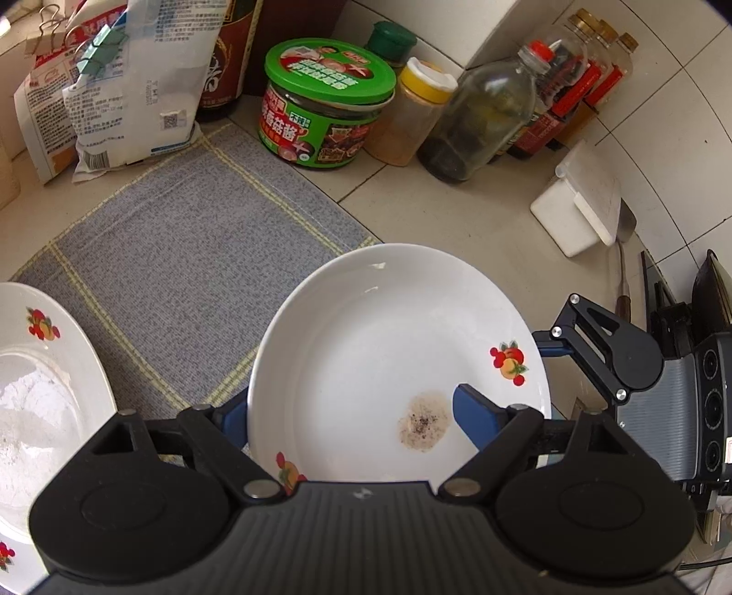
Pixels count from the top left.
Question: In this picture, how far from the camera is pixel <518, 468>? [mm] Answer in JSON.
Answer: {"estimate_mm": 70}

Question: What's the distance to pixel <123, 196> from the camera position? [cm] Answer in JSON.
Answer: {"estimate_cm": 18.9}

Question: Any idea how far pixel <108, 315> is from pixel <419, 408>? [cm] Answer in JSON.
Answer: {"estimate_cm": 18.9}

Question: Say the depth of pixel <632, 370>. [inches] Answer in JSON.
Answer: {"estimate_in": 6.5}

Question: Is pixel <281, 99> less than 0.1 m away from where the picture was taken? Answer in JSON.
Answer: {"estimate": false}

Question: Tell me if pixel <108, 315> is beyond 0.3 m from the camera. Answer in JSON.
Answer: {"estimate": false}

